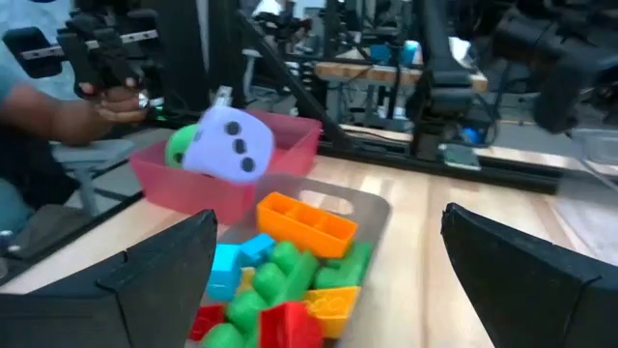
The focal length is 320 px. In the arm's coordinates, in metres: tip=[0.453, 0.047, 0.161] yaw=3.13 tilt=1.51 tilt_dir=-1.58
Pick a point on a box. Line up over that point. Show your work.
Box: at (185, 191)
Going straight down, the gripper lands: below the picture
Gap right in the picture ≈ -0.158 m
Gap up in the picture ≈ 0.247 m
Picture right, in the arm's axes = (cos(yaw), sin(yaw)) = (cos(3.13), sin(3.13)) = (-1.000, 0.012)
Picture up, in the arm's axes = (-sin(yaw), cos(yaw)) = (-0.012, -1.000)
Move = gap right × picture right + gap up × picture up = -0.158 × (-1.000, 0.012) + 0.247 × (-0.012, -1.000) = (0.155, -0.249) m
Target = tip + move = (0.453, 0.047) + (0.155, -0.249) = (0.608, -0.202) m
Length of the move = √(0.155² + (-0.249)²) = 0.293 m
Lined up before moving (within 0.02 m)? 0.293 ≥ 0.02, so no
